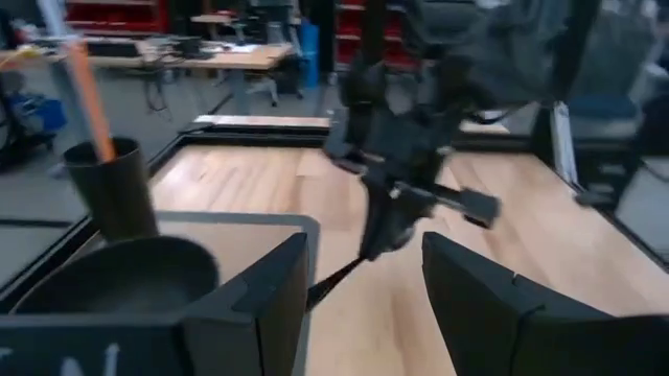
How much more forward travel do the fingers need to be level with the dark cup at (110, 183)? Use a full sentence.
The remaining forward travel before the fingers are even with the dark cup at (110, 183) is 238 millimetres.
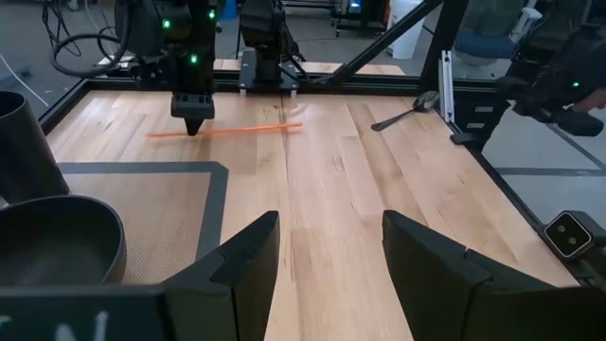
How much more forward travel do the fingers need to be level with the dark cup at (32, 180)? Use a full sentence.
The remaining forward travel before the fingers are even with the dark cup at (32, 180) is 231 millimetres.
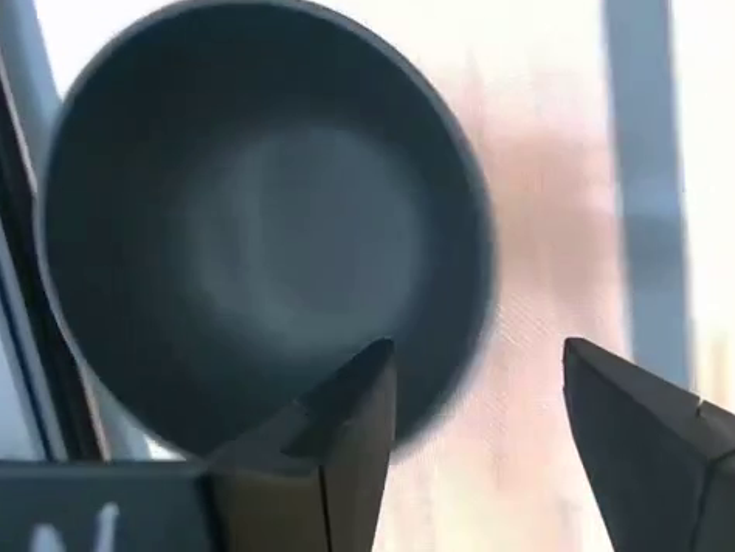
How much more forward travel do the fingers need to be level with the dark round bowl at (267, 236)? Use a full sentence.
The remaining forward travel before the fingers are even with the dark round bowl at (267, 236) is 105 millimetres.
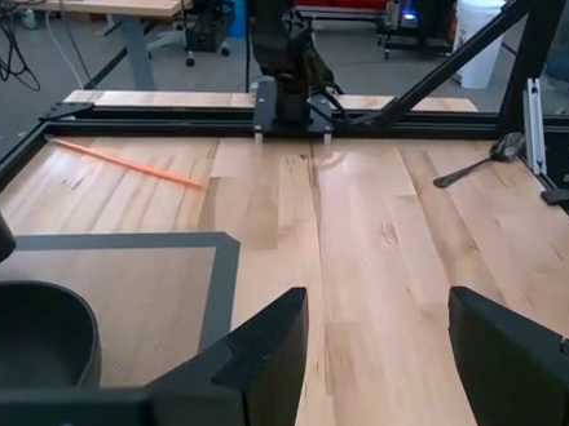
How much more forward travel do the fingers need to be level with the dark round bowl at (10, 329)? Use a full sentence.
The remaining forward travel before the fingers are even with the dark round bowl at (10, 329) is 172 millimetres.
